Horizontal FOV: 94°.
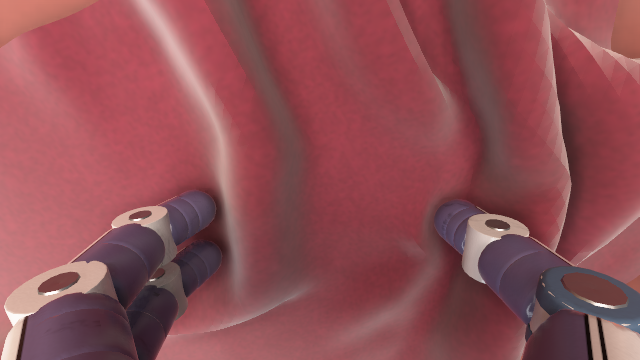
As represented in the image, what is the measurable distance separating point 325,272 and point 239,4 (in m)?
0.11

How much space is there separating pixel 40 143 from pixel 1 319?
9.4 cm

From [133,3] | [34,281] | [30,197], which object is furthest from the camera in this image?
[30,197]

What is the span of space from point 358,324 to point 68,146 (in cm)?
14.7

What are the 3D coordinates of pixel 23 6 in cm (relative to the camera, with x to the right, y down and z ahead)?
(-10.2, -6.0, 10.3)

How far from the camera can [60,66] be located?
10.3cm

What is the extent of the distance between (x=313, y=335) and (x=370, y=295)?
0.127ft

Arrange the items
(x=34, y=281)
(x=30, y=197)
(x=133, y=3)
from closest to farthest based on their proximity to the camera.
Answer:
(x=34, y=281), (x=133, y=3), (x=30, y=197)

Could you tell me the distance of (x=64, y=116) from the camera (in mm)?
111

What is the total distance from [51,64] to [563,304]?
0.17 metres

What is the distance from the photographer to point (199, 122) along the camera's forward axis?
112 millimetres

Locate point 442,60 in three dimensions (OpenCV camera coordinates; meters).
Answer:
(0.045, -0.044, 0.110)

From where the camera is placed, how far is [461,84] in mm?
111

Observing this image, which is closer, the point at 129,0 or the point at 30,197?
the point at 129,0

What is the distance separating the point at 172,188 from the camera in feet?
0.41

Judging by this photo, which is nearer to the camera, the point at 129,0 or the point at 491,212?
the point at 129,0

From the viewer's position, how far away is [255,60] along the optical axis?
0.09 m

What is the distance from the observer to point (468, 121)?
11.8 cm

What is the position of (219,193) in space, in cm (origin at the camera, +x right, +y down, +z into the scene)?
(-4.2, 0.6, 12.4)

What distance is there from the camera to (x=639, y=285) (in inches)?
6.11

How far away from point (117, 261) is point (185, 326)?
79 millimetres

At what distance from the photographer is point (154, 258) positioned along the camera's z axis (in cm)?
8.8

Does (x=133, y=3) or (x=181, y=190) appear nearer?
(x=133, y=3)
